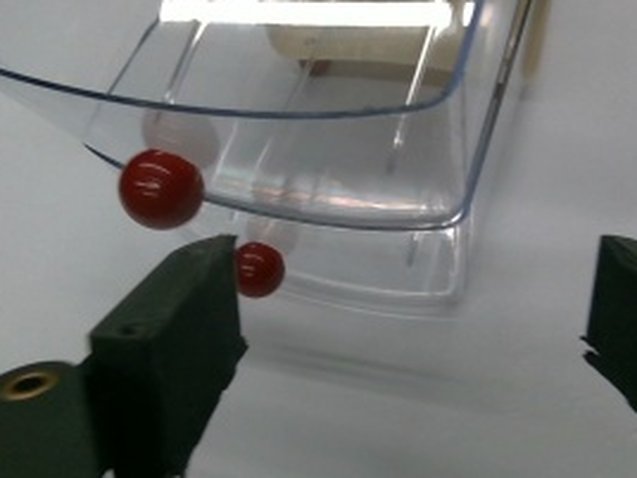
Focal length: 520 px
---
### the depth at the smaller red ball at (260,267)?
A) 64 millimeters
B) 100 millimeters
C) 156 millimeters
C

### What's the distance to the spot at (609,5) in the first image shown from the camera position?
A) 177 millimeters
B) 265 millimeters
B

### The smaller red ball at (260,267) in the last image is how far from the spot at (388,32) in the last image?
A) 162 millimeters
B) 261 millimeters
A

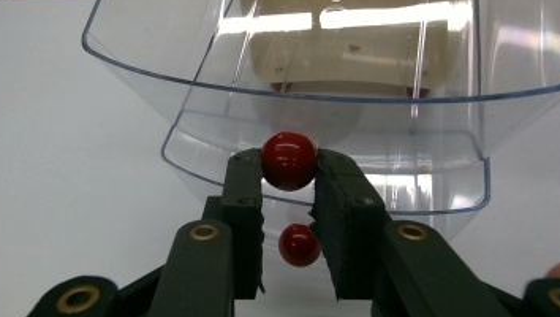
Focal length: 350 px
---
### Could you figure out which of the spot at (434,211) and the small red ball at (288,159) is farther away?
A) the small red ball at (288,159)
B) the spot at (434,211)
B

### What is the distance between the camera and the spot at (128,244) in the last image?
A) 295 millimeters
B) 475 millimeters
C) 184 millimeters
C

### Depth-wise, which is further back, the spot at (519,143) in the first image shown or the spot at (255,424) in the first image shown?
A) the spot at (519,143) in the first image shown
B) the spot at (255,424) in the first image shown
A

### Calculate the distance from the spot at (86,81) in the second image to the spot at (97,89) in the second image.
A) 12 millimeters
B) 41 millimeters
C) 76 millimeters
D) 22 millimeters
D

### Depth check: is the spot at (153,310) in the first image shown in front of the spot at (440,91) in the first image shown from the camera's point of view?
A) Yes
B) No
A

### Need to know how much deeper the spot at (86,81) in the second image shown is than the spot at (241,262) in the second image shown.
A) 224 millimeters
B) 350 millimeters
A

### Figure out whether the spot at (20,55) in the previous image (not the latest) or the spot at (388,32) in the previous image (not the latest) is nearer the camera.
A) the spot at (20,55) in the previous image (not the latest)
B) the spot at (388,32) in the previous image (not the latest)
B

